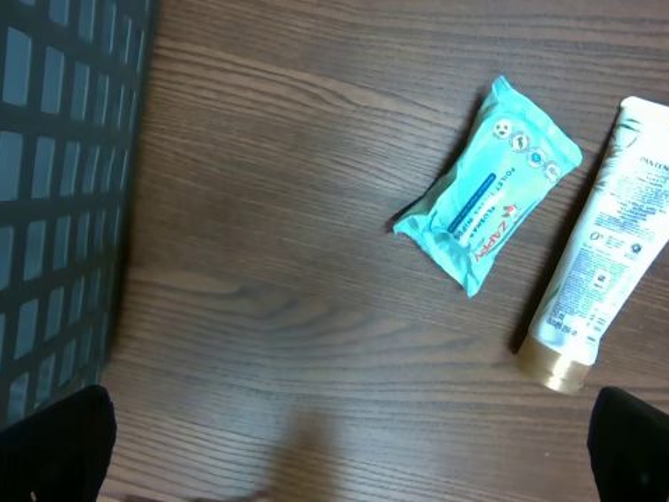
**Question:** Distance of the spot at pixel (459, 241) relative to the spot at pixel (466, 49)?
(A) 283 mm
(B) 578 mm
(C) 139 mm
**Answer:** (C) 139 mm

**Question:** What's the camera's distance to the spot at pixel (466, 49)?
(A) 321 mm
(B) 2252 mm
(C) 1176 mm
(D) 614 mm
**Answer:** (A) 321 mm

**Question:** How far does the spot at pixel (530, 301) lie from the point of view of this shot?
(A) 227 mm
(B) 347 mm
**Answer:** (B) 347 mm

